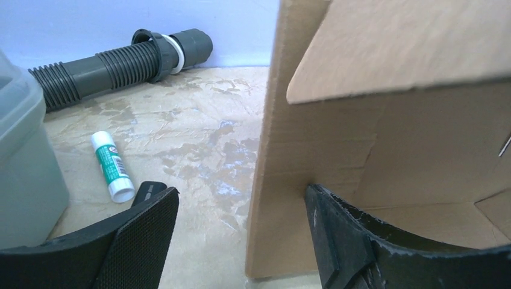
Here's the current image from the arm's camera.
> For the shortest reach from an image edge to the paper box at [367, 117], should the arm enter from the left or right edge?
right
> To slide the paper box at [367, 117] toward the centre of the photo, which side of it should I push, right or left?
right
